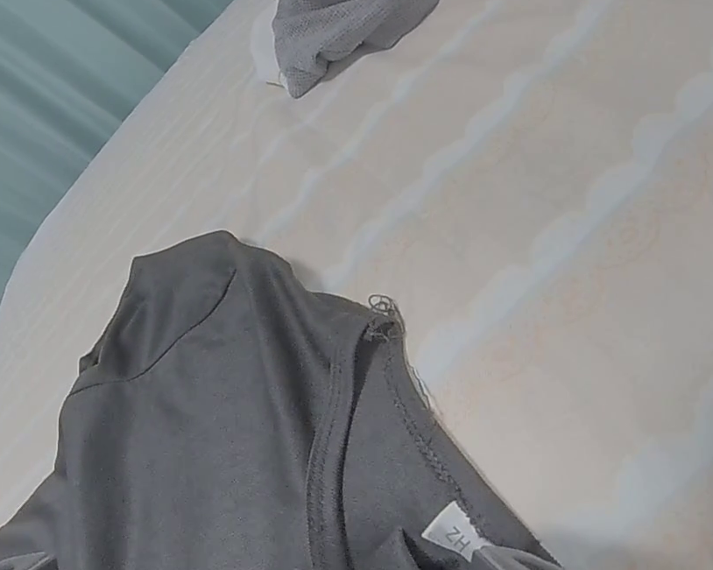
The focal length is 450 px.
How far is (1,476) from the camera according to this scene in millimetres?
365

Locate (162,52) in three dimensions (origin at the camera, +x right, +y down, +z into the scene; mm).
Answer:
(-590, -768, 1300)

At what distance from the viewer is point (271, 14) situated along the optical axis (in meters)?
0.41

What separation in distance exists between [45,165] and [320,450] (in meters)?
1.70

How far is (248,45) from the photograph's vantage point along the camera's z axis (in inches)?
23.63

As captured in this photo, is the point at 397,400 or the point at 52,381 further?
the point at 52,381

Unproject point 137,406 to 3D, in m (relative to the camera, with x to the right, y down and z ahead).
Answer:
(-0.131, 0.073, 0.245)

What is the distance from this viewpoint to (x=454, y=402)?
151 mm

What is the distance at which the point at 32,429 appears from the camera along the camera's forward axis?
14.56 inches

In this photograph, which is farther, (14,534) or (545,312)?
(14,534)

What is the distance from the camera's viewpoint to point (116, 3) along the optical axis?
1160mm

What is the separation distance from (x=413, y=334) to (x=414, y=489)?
5.9 cm

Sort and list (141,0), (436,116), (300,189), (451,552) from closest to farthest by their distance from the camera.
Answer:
1. (451,552)
2. (436,116)
3. (300,189)
4. (141,0)

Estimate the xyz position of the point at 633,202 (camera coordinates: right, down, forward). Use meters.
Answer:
(0.097, -0.029, 0.150)

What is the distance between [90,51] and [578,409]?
63.35 inches

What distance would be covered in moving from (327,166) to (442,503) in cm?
21.0

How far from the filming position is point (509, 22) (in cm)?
24.8

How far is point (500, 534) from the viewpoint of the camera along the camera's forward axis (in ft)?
0.38

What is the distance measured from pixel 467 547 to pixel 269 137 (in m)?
0.33

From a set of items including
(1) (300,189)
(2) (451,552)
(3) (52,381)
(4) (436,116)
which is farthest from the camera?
(3) (52,381)

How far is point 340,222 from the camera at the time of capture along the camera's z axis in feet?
0.79

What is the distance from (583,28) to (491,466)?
21.0cm
